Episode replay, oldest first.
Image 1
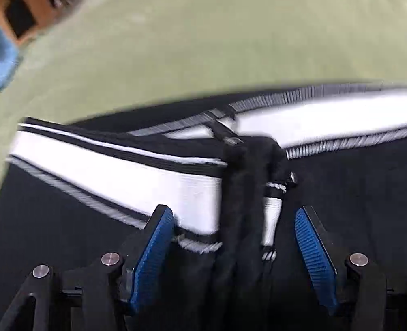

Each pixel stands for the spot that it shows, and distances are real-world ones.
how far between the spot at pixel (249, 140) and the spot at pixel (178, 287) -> approximately 8.6 centimetres
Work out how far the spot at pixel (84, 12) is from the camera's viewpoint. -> approximately 67.7 centimetres
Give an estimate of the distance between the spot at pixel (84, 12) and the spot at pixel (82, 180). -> approximately 80.7 centimetres
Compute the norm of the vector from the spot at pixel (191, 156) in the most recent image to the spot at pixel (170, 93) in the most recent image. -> approximately 14.1 centimetres
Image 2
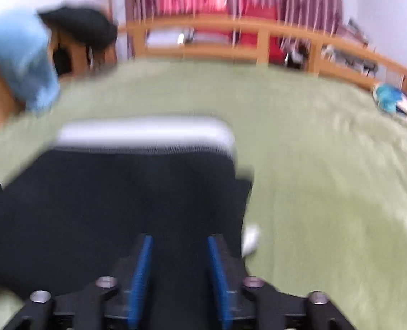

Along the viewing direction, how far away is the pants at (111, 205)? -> approximately 19.9 centimetres
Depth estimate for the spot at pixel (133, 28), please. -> approximately 101.6 centimetres
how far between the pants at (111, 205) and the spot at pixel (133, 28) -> approximately 118.5 centimetres
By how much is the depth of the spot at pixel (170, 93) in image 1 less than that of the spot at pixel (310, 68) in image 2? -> 73.2 centimetres
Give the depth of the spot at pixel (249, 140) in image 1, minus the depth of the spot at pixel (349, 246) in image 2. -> -9.2 centimetres
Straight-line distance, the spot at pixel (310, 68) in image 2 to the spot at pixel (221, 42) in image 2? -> approximately 103.3 centimetres
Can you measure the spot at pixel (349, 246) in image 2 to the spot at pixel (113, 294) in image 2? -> approximately 28.3 centimetres
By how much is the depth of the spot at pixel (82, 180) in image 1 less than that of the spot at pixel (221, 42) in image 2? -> 158.6 centimetres
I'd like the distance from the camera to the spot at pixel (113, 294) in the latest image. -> approximately 6.6 centimetres
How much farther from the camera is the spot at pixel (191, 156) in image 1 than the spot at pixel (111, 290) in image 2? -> 7.4 centimetres
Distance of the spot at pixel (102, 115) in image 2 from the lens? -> approximately 55.3 centimetres
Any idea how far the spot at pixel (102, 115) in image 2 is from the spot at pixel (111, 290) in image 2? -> approximately 57.4 centimetres
